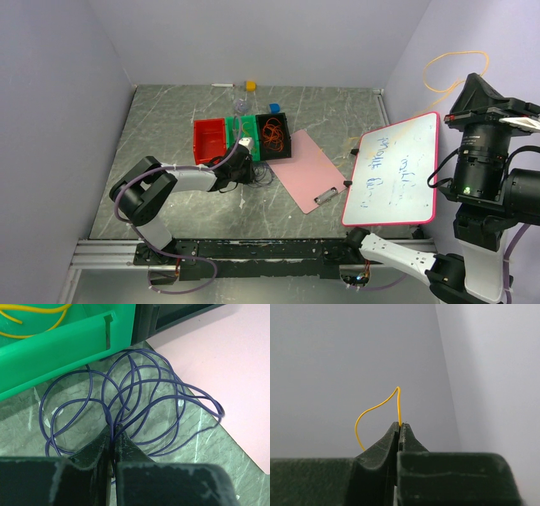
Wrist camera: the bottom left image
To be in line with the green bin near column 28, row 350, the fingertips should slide 3.6 cm left.
